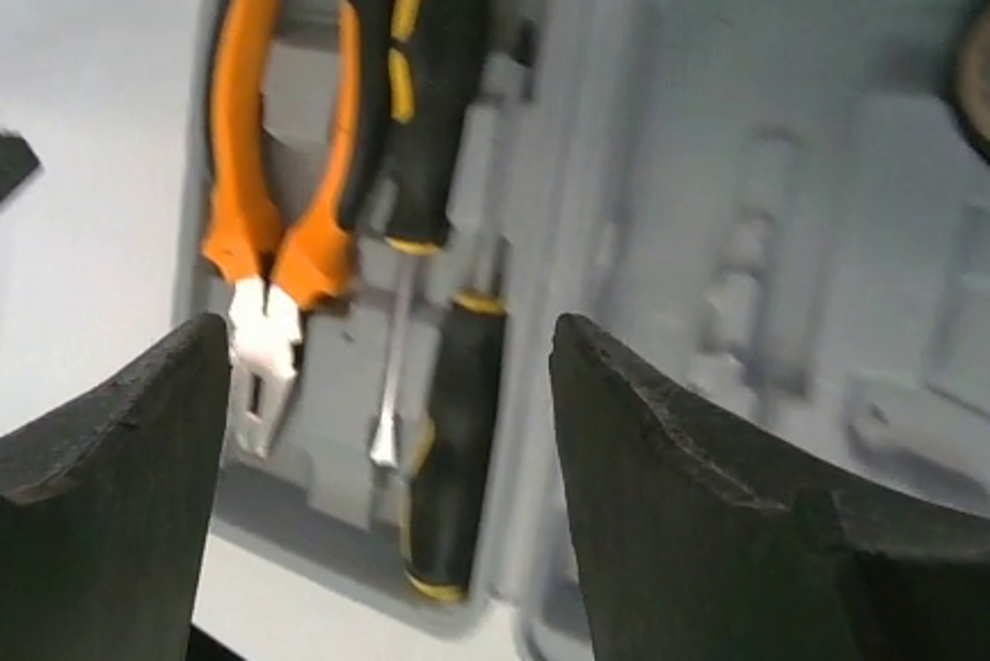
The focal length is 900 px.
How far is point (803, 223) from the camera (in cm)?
20.9
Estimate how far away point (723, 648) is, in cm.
7.2
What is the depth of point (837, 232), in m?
0.204
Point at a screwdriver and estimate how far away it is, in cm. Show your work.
Position in the image: (440, 524)
Endpoints: (428, 599), (523, 26)
Size in the image = √((523 − 428)² + (599 − 26)²) = 581 px
Real size ≈ 15.9 cm
Distance from the camera = focal length × real size / size in the image = 900 × 15.9 / 581 = 24.6 cm
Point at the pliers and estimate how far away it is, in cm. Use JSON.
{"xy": [245, 239], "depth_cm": 26.6}
